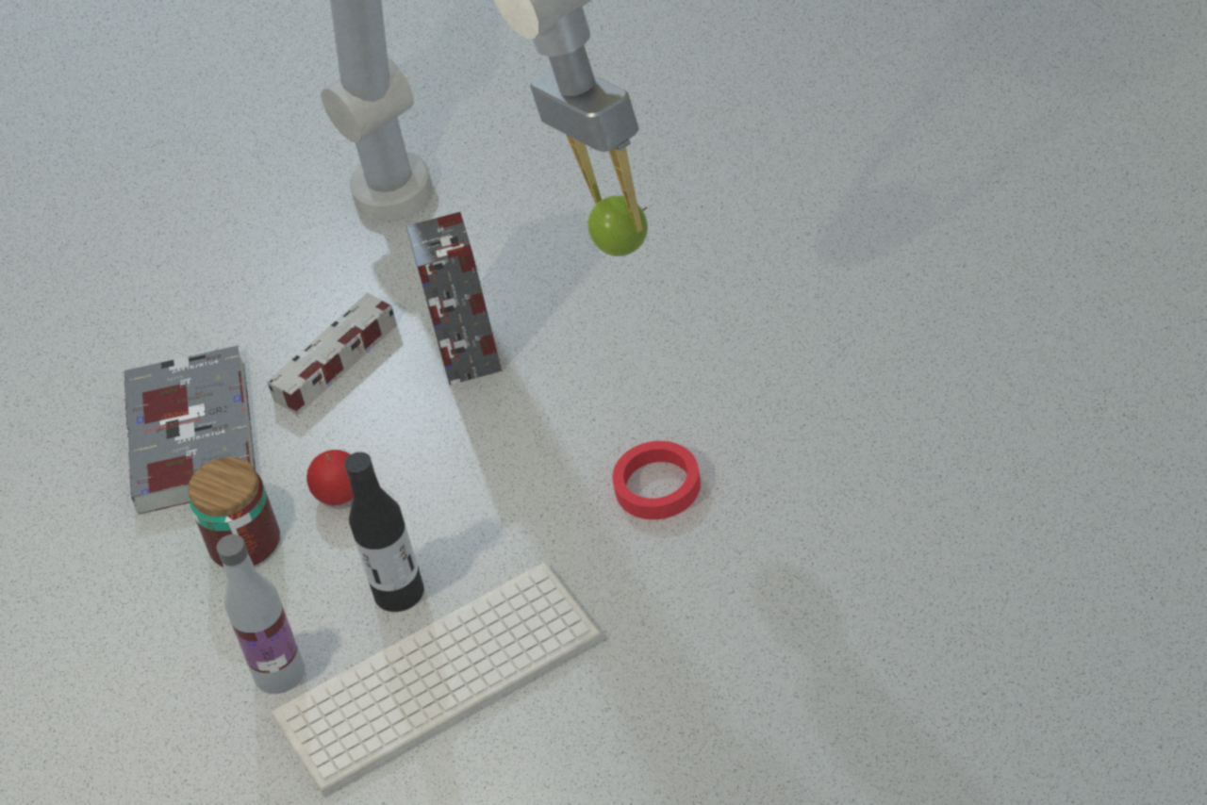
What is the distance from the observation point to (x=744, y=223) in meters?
3.39

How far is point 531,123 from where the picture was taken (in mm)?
3581

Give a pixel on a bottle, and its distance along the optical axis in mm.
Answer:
(382,539), 2945 mm

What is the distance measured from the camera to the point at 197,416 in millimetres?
3250

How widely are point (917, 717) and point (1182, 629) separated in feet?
1.01

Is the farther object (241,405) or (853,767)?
(241,405)

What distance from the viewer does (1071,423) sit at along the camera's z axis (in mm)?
3089

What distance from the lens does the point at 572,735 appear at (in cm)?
288.8

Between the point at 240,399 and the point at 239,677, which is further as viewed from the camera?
the point at 240,399

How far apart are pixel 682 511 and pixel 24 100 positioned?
127.8 centimetres

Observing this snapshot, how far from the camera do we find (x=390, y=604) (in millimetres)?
3030

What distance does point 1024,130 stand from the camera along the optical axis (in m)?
3.44

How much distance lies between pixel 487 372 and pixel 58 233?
0.69 meters

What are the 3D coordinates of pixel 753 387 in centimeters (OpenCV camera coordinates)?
(18.3, -1.8, 319.7)

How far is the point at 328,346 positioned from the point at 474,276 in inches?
9.86

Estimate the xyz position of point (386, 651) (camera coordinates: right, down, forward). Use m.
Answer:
(-0.246, 0.283, 2.985)

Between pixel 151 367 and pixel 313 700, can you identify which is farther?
pixel 151 367

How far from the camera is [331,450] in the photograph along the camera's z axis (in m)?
3.15
